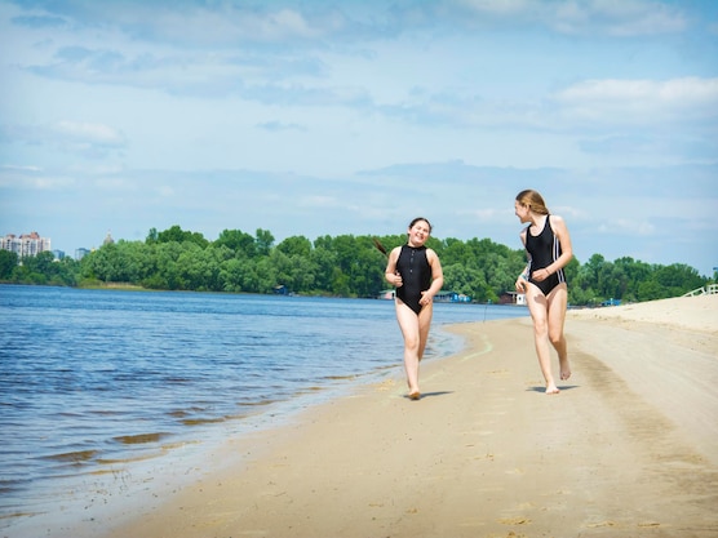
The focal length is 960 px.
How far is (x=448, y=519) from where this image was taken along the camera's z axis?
6014mm

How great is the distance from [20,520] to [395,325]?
50.0 metres

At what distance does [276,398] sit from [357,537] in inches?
401

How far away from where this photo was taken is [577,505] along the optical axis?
618 centimetres

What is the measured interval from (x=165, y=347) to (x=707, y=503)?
85.4 feet

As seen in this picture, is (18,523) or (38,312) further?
(38,312)

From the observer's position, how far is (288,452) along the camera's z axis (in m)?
9.28

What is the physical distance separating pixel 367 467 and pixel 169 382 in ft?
37.4

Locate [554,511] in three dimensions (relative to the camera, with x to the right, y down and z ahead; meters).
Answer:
(1.23, 1.53, 6.06)

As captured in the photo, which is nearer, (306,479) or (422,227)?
(306,479)

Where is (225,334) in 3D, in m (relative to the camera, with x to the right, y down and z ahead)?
(-5.62, 2.77, 40.52)

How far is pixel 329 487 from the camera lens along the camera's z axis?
23.7 ft

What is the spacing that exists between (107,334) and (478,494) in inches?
1303

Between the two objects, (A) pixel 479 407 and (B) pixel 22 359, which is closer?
(A) pixel 479 407

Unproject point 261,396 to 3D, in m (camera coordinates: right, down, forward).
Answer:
(-1.63, 2.14, 16.10)

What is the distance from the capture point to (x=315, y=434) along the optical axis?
1053 cm

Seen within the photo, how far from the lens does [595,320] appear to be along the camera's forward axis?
5331 centimetres

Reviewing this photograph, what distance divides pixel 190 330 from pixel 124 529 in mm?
37995

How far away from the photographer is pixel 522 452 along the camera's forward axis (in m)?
8.18

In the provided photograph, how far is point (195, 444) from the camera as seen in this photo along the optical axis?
10.5 meters

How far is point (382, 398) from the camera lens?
13.8 meters

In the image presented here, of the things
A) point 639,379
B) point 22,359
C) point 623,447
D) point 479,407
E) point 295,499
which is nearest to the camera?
point 295,499

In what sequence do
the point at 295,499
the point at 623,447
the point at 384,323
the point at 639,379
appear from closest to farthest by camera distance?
the point at 295,499, the point at 623,447, the point at 639,379, the point at 384,323
